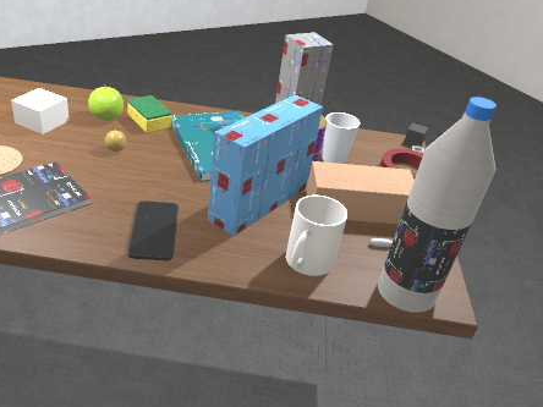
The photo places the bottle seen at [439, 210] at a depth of 73 centimetres.
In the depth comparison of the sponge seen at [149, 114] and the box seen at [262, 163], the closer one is the box.
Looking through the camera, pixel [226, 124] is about 119 centimetres away.
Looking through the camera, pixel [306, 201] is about 87 centimetres away.
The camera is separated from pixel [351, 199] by 97 centimetres.
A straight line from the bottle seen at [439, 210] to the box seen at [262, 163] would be 28 centimetres long.
